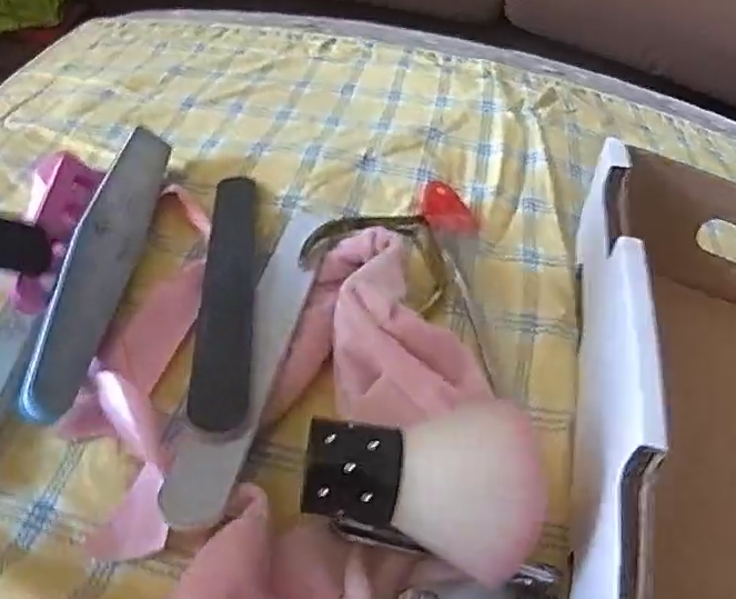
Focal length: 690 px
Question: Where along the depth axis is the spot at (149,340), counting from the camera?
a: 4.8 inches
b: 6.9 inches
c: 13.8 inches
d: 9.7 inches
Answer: d

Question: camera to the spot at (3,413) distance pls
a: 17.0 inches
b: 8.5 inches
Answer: b

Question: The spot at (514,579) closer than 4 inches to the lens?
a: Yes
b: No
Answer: b

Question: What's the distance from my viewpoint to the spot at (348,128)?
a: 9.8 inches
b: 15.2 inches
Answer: b

